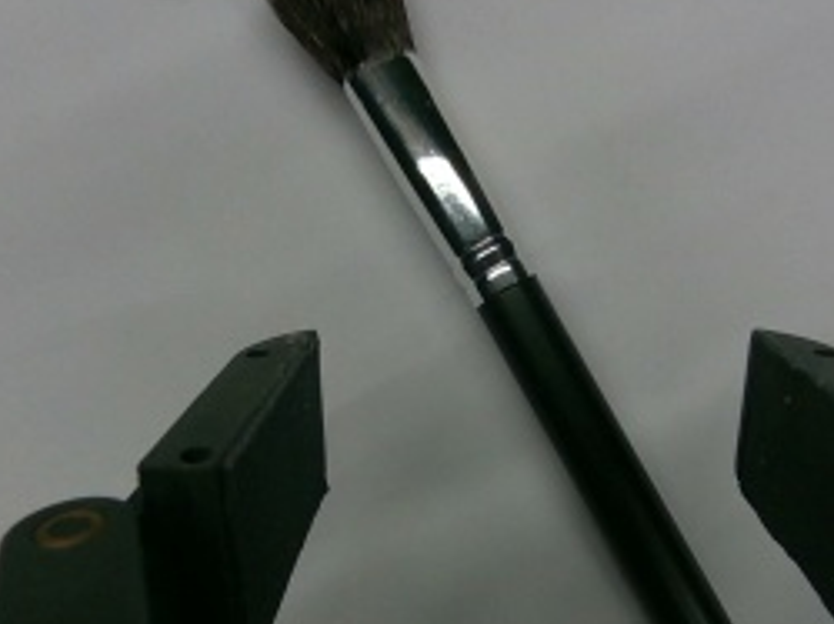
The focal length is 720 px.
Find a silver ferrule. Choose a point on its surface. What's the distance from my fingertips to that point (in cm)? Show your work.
Where the fingertips would meet: pixel (542, 371), depth ≈ 11.2 cm
Silver ferrule: pixel (385, 88), depth ≈ 12.8 cm
Ahead = object depth − fingertip depth = 12.8 − 11.2 = 1.6 cm
Right of the fingertips ≈ -2.6 cm
Down from the fingertips ≈ -4.9 cm
Total distance = √(ahead² + right² + down²) = √(1.6² + (-2.6)² + (-4.9)²) = 5.8 cm
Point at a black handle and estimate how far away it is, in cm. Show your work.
Pixel: (662, 572)
Edge pixels: (588, 501), (641, 471)
Size in pixels = √((641 − 588)² + (501 − 471)²) = 61 px
Real size ≈ 1.0 cm
Distance from the camera = focal length × real size ÷ size in pixels = 720 × 1.0 ÷ 61 = 11.8 cm
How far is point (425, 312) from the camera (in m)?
0.131
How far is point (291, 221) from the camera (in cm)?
13.3
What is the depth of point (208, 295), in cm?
13.2
